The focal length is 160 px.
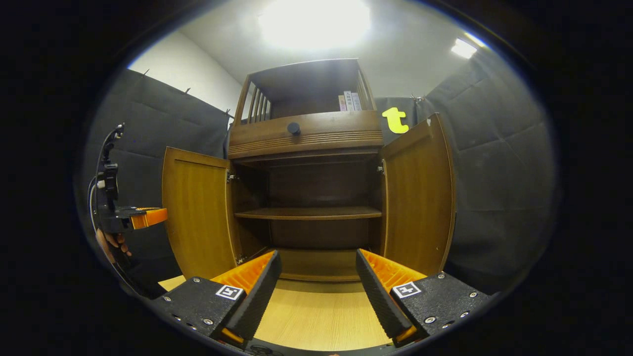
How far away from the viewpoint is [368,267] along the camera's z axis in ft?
0.354

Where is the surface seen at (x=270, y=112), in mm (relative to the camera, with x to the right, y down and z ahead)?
(-298, -496, 882)

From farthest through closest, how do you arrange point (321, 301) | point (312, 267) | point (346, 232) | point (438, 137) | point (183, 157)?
point (346, 232)
point (312, 267)
point (321, 301)
point (183, 157)
point (438, 137)

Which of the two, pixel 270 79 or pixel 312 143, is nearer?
pixel 312 143

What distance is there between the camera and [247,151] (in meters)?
0.497

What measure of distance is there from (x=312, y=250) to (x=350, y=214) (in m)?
0.464

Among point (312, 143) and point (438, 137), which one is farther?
point (312, 143)

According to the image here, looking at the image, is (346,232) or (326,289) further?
(346,232)

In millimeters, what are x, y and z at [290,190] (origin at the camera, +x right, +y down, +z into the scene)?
(-150, 55, 867)

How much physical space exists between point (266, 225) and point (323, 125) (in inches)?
26.28

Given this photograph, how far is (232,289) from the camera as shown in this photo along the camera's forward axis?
65 mm

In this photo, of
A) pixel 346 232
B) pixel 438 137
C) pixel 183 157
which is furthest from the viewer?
pixel 346 232

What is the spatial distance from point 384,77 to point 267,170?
1476 millimetres

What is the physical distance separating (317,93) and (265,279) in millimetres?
1015

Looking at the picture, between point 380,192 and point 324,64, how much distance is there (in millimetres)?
732

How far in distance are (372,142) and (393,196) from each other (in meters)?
0.208

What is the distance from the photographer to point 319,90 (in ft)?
2.626

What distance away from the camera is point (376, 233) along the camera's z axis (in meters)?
0.594

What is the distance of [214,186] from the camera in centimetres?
40.9

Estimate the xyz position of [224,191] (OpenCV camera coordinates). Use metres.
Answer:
(-0.308, 0.037, 0.461)

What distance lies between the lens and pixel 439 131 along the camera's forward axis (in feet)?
0.639

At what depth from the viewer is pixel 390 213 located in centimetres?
44.1

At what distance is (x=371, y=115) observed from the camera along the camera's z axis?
0.491 metres
